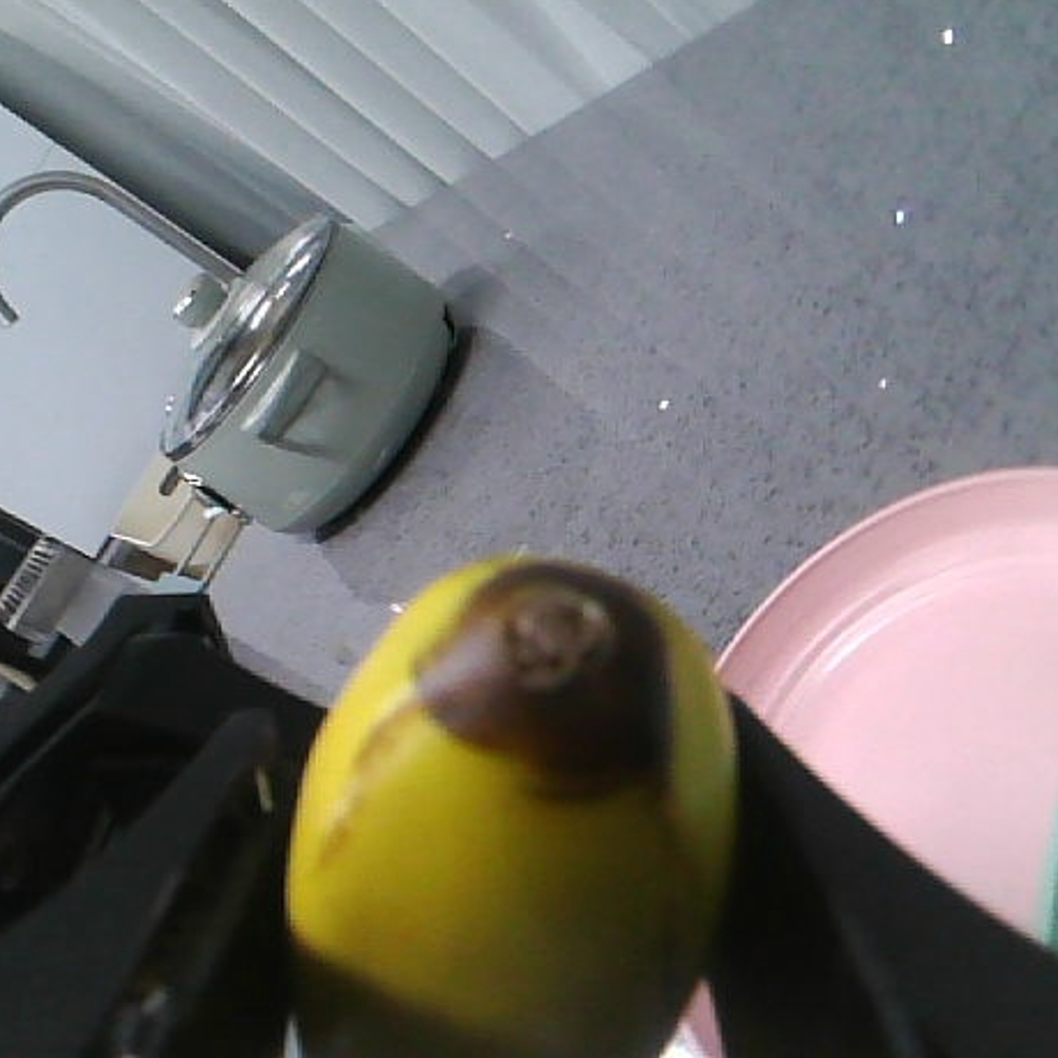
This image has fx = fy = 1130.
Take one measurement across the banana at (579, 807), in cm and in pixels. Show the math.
Actual size ≈ 3.3 cm
Edge pixels: (298, 807), (736, 807)
Size in pixels = 736 - 298 = 438 px
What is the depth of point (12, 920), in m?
0.175
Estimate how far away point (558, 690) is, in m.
0.078
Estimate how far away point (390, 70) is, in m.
1.109
